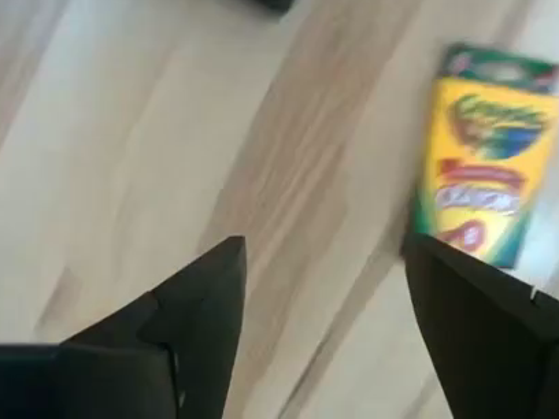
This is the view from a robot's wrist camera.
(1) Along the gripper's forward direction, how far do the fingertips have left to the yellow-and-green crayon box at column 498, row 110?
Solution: Approximately 12.4 cm.
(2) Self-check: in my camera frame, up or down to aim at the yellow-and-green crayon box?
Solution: Up.
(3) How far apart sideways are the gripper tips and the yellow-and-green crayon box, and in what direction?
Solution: Right 9.3 cm.
